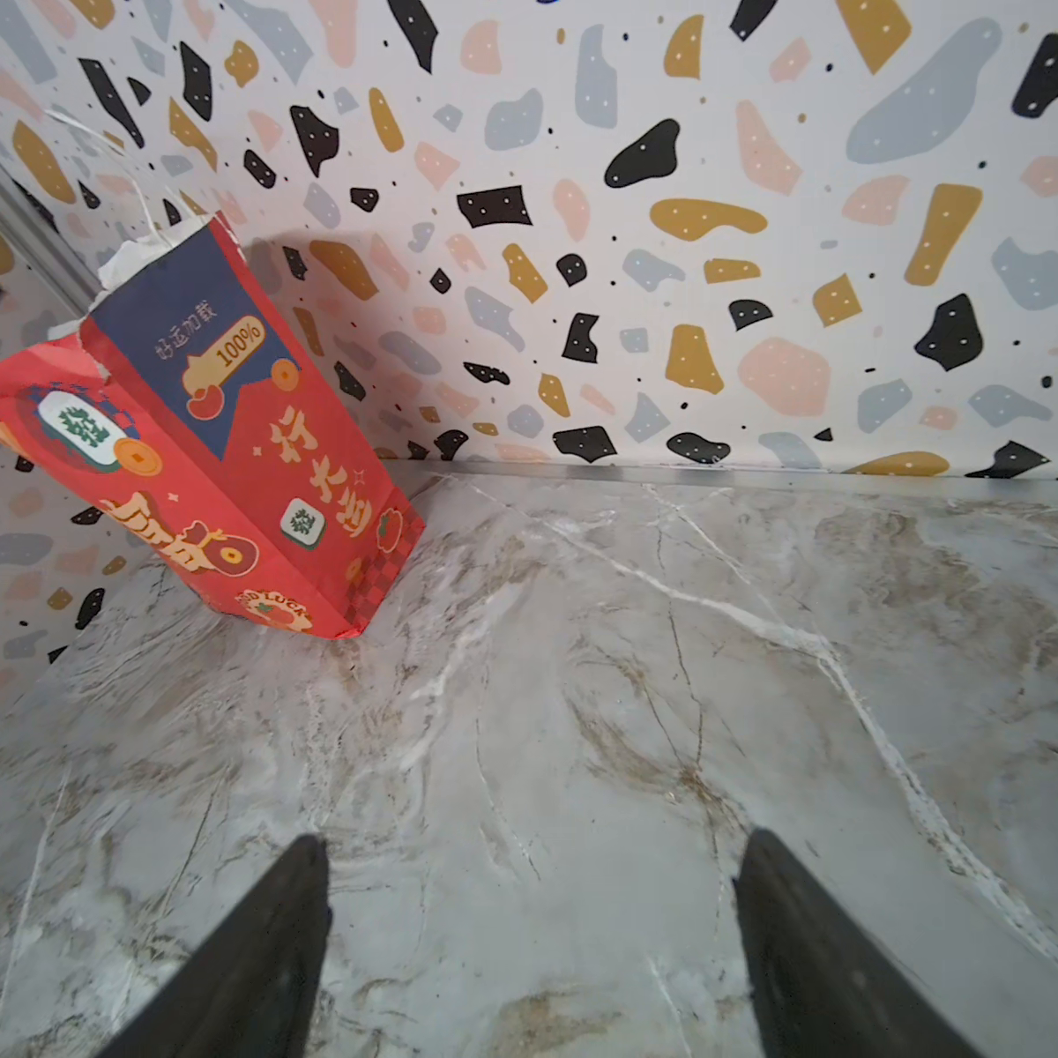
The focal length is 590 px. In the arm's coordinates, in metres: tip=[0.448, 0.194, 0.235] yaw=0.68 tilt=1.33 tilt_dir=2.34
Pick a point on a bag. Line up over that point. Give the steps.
Bag: at (212, 459)
Spot straight below the gripper: below the image
Gap right in the image ≈ -0.222 m
Gap up in the image ≈ 0.254 m
Image right, in the arm's axes = (cos(yaw), sin(yaw)) = (cos(0.68), sin(0.68)) = (0.778, 0.629)
Image up, in the arm's axes = (-sin(yaw), cos(yaw)) = (-0.629, 0.778)
Move = gap right × image right + gap up × image up = -0.222 × (0.778, 0.629) + 0.254 × (-0.629, 0.778) = (-0.332, 0.058) m
Target = tip + move = (0.448, 0.194) + (-0.332, 0.058) = (0.116, 0.252) m
Length of the move = √((-0.332)² + 0.058²) = 0.337 m
Lined up to begin with (within 0.02 m)? 0.337 ≥ 0.02, so no
